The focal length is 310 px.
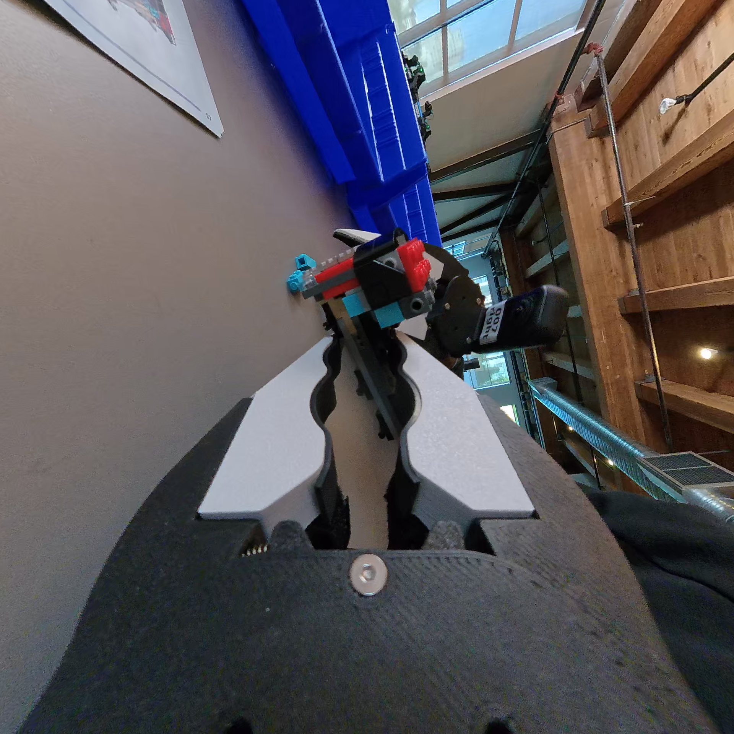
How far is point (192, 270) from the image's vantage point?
12.4 centimetres

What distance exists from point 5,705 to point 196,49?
0.25 metres

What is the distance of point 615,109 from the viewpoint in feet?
11.83

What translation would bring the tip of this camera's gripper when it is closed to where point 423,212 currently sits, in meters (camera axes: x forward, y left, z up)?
(0.430, -0.106, 0.276)

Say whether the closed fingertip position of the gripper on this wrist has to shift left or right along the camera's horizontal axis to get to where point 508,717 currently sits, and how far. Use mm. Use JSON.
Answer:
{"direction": "right", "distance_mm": 17}

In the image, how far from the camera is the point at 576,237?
4.37 meters

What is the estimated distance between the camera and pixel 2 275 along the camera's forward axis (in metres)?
0.07

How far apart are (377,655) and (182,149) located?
0.18 m

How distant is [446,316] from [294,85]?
9.15 inches

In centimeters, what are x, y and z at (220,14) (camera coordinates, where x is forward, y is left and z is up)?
(19.0, 9.0, 21.7)

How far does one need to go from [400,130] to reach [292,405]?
0.39m

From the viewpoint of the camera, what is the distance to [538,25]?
10.178ft

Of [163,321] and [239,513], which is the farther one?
[163,321]

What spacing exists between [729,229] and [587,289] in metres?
1.61

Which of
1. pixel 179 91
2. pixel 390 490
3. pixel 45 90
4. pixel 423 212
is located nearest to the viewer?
pixel 45 90

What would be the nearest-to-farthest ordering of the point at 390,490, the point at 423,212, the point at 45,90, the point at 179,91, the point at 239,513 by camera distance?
the point at 239,513 < the point at 45,90 < the point at 179,91 < the point at 390,490 < the point at 423,212

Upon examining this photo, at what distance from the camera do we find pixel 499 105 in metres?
3.97

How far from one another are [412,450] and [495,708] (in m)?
0.04

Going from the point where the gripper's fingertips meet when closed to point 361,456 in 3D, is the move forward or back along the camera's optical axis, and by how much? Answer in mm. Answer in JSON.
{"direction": "forward", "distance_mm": 102}

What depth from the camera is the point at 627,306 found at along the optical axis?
4.08 meters

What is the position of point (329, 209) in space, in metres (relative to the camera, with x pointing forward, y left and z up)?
(0.315, 0.038, 0.161)

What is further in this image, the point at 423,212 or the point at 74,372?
the point at 423,212

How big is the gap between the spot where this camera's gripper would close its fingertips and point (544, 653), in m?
0.13

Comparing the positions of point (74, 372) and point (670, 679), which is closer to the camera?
point (670, 679)

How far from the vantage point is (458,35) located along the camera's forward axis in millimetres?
3016

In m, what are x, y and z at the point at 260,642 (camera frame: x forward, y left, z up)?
(0.043, 0.015, -0.039)

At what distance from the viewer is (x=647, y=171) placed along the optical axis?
3.63 metres
